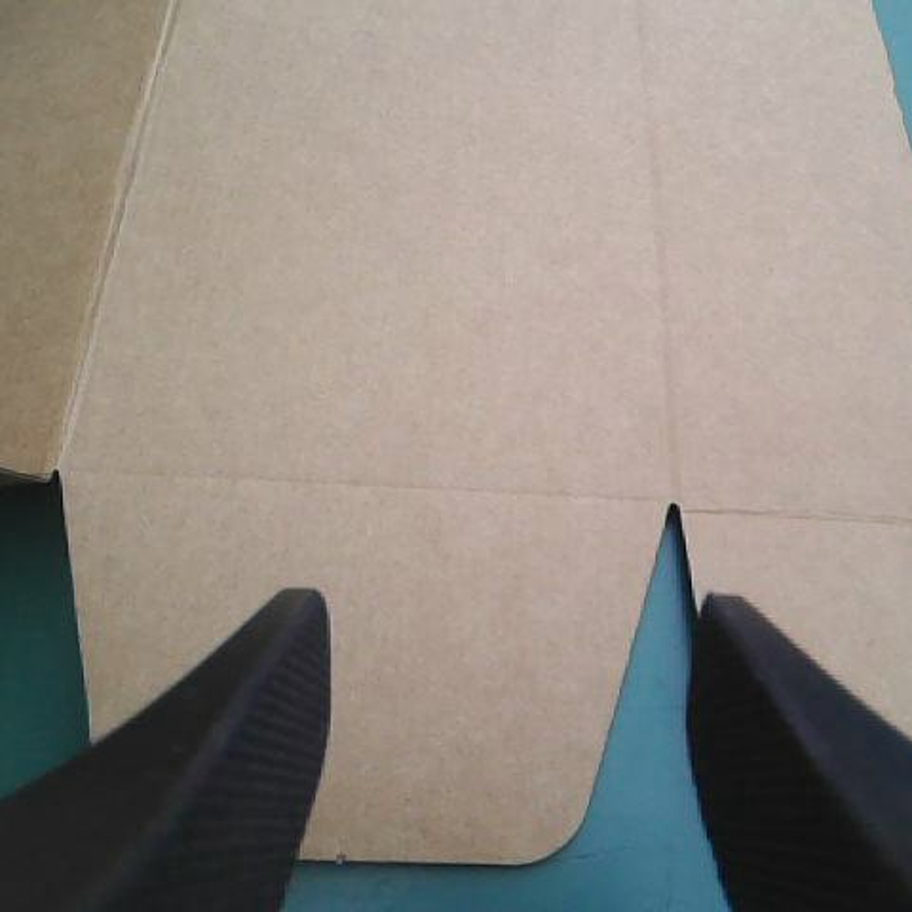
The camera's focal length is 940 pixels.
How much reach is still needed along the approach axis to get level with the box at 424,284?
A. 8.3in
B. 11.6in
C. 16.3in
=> A. 8.3in
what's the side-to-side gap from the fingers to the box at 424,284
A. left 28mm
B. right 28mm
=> A. left 28mm
